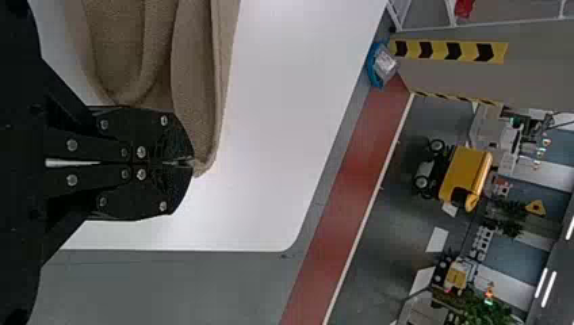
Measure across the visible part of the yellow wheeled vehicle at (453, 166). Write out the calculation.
Real span ≈ 72.3 cm
Endpoints: (443, 200), (460, 146)
Apparent span = √((460 − 443)² + (200 − 146)²) = 57 px
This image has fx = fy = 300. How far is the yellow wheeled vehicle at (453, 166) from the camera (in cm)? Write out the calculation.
Depth = focal length × real span ÷ apparent span = 300 × 72.3 ÷ 57 = 380.5 cm
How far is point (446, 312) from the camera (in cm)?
849.8
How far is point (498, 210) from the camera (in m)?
12.19
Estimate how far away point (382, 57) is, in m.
2.13
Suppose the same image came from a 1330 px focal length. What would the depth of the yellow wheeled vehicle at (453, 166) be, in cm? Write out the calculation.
Depth = focal length × real span ÷ apparent span = 1330 × 72.3 ÷ 57 = 1687.0 cm
